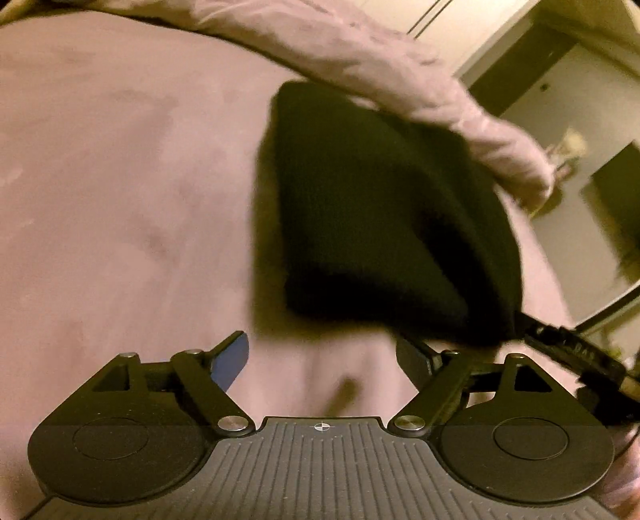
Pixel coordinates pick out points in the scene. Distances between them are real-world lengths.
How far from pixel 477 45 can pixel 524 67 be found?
5.146ft

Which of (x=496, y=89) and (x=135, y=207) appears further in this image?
(x=496, y=89)

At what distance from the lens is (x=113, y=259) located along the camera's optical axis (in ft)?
0.395

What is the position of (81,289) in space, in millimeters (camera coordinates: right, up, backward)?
(-114, -13, -103)

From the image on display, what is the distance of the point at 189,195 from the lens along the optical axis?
0.173 m

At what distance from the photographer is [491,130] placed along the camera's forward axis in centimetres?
60.1

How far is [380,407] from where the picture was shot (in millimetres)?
151

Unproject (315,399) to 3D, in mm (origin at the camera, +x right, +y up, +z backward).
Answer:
(-6, -67, -136)

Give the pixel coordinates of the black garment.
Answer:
[380, 224]

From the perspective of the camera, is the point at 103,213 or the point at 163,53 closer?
the point at 103,213

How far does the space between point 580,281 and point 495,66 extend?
2.833m

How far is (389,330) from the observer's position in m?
0.184

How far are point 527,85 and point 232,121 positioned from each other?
3.559 metres

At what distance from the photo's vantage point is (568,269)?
1.657 metres

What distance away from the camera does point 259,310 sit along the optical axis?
151 mm

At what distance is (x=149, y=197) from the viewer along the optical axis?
0.155 metres

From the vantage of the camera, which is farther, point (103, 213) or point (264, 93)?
point (264, 93)

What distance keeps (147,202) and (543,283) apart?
2.184ft
